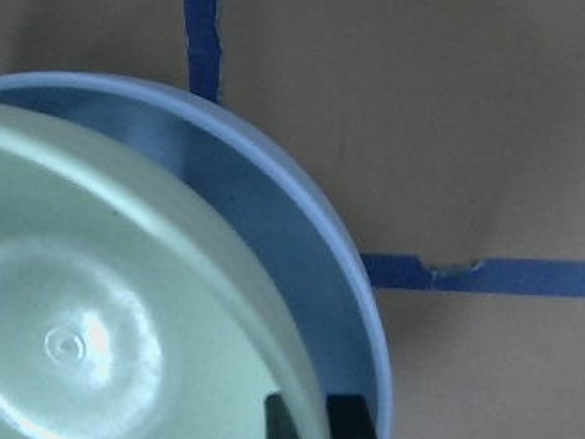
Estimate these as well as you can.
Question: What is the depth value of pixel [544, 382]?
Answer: Roughly 9.2 inches from the viewpoint.

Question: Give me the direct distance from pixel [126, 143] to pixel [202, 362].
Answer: About 2.5 inches apart.

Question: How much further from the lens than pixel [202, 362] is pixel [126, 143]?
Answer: That's about 1.1 inches.

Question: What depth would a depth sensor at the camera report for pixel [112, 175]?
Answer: 5.6 inches.

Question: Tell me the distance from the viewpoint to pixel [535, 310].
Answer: Somewhere near 8.9 inches.

